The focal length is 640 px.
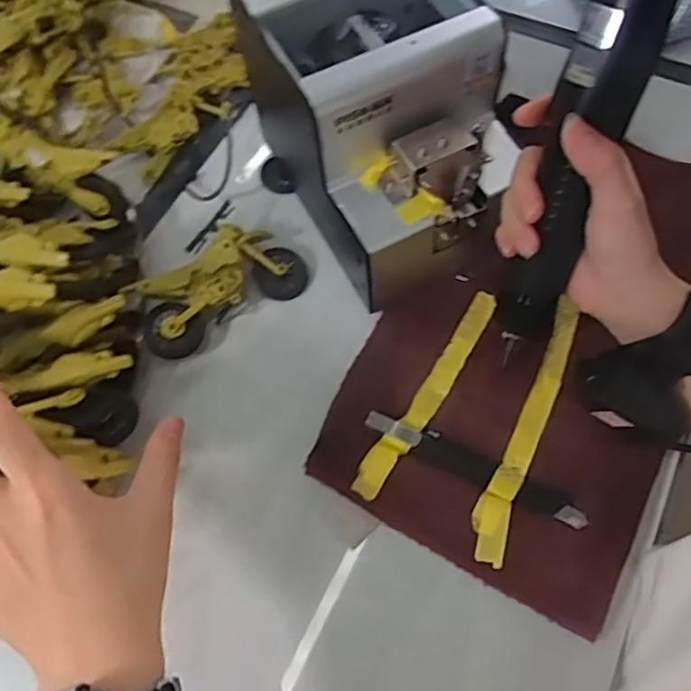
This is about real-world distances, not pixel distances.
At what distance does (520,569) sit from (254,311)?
24.3 cm

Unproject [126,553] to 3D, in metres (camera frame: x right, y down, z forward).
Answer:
(-0.094, 0.089, 0.281)

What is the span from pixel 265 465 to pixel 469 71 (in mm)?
271

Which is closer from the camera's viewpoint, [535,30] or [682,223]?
[682,223]

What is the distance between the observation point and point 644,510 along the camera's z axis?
376 millimetres

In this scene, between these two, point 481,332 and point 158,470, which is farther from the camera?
point 481,332

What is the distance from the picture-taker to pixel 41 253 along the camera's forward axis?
376 mm

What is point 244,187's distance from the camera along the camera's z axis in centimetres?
49.8

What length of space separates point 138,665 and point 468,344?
26.5 cm

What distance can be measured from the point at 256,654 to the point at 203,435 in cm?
13.4

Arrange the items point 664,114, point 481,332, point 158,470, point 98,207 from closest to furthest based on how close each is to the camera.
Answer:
point 158,470
point 481,332
point 98,207
point 664,114

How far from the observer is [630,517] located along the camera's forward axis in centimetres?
37.2

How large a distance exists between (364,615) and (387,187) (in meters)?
0.25

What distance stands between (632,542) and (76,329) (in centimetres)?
35.6

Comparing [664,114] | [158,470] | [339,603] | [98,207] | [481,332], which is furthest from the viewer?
[664,114]

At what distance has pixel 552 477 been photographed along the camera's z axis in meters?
0.38

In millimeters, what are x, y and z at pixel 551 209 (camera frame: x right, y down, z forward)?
(110, -73, 333)

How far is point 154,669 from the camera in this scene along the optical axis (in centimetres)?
26.0

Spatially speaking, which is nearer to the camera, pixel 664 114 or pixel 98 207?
pixel 98 207

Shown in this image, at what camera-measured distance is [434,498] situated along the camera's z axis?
1.250 feet

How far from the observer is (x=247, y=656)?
36.7cm

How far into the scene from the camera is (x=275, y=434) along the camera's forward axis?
0.42 m

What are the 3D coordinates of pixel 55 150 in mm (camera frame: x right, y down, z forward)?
(-206, -139, 459)
